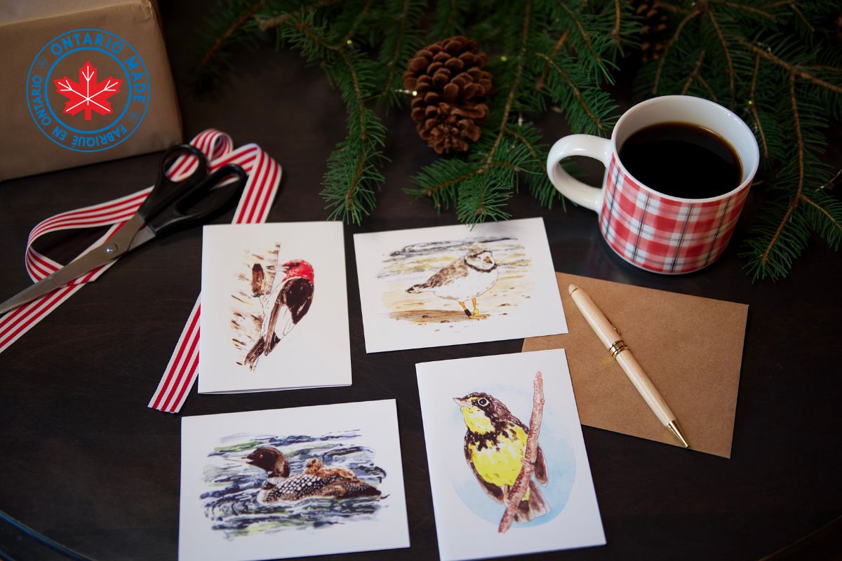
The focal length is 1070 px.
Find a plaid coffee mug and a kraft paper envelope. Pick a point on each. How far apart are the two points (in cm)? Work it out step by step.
Plaid coffee mug: pixel (649, 209), depth ≈ 67.9 cm
Kraft paper envelope: pixel (664, 355), depth ≈ 69.7 cm
Offset across the image ≈ 9.6 cm
Depth offset = 69.7 - 67.9 = 1.8 cm
Distance = √(offset across the image² + depth offset²) = √(9.6² + 1.8²) = 9.8 cm
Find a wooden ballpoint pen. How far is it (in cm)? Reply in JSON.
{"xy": [626, 360], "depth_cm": 68.7}
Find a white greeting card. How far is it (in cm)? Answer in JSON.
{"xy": [456, 285], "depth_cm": 73.0}
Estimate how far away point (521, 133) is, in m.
0.768
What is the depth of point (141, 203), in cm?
75.8
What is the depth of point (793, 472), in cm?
65.8
